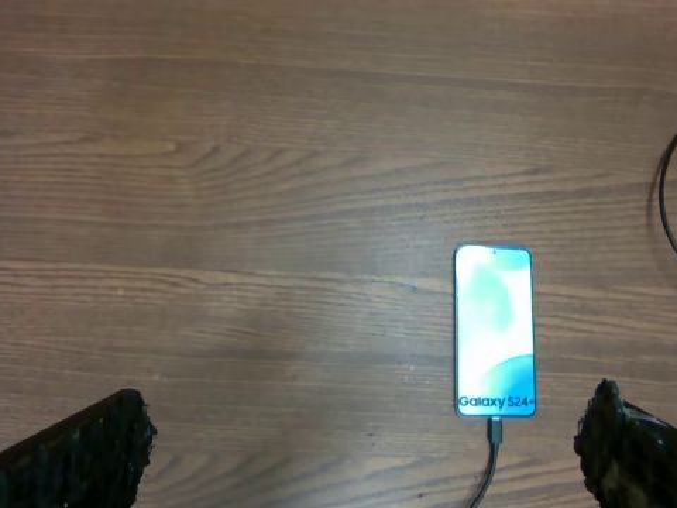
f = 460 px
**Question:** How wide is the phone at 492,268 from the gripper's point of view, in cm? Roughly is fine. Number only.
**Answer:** 8

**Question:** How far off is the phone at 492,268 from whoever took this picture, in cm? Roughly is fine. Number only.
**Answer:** 44

